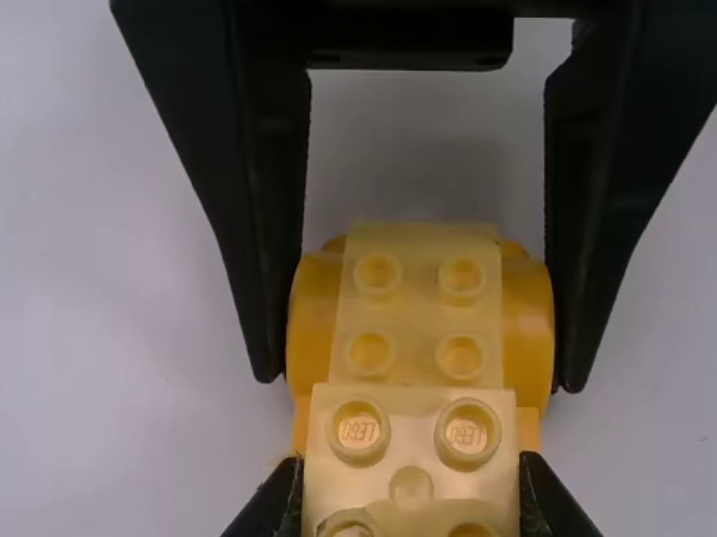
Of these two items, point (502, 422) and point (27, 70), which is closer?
point (502, 422)

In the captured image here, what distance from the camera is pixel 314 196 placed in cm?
17.6

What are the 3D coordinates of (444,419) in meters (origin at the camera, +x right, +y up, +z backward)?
(0.013, -0.023, -0.087)

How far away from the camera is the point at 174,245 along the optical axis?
0.560 feet

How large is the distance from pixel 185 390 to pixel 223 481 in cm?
2.6

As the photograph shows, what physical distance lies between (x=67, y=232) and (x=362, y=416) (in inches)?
5.00

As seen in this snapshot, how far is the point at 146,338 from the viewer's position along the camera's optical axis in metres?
0.157

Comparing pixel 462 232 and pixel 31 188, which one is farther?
pixel 31 188

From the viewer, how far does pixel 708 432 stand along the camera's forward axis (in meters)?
0.131

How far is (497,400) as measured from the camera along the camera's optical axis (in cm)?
8.9

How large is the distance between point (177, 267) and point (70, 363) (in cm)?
3.7

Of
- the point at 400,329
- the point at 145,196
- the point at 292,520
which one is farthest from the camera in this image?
the point at 145,196

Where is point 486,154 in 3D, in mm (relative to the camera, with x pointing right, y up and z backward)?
(40, 36, -178)

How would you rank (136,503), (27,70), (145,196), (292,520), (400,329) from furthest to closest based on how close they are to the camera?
1. (27,70)
2. (145,196)
3. (136,503)
4. (400,329)
5. (292,520)

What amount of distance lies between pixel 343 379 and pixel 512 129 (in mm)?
113

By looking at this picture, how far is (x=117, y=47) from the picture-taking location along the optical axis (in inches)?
8.51

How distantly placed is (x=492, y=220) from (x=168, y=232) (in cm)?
9.5

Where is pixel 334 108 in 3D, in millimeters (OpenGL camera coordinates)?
(-8, 53, -193)

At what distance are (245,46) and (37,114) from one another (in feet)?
0.455

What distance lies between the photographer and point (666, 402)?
0.136 meters

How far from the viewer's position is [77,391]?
0.151m

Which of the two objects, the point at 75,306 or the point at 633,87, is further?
the point at 75,306

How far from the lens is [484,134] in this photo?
0.182 meters
